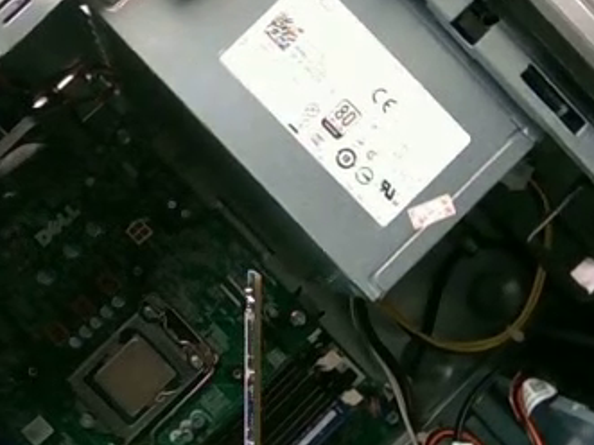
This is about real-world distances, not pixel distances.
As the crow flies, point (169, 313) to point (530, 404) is 7.0 inches.
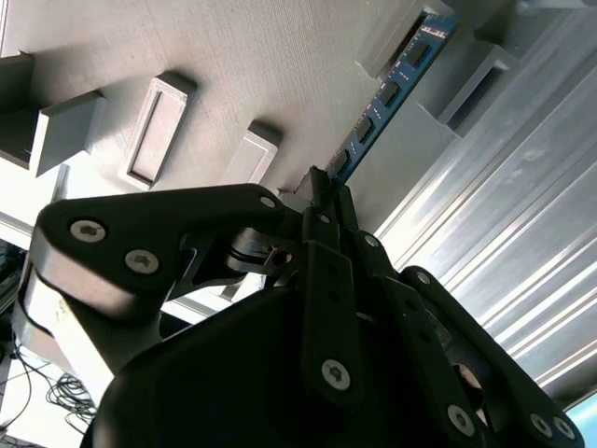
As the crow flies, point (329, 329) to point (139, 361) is 1.4 inches.
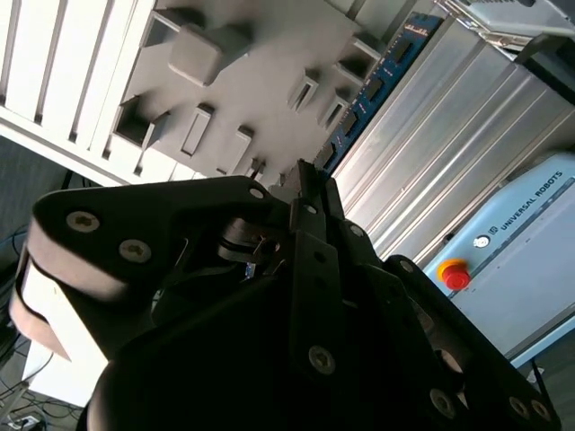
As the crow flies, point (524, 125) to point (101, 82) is 17.3 inches.
